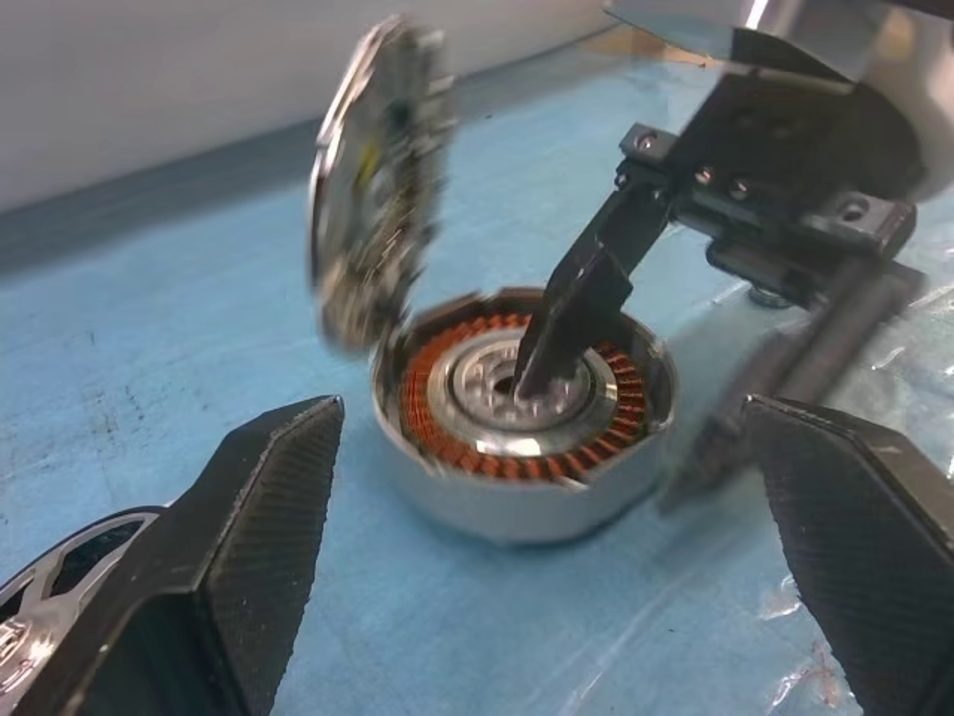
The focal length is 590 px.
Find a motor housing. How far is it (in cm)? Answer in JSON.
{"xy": [506, 515], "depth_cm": 16.0}
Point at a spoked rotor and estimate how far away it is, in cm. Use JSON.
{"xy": [373, 178], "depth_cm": 14.3}
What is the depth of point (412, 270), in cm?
18.4
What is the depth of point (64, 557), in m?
0.16
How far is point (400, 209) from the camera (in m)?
0.16
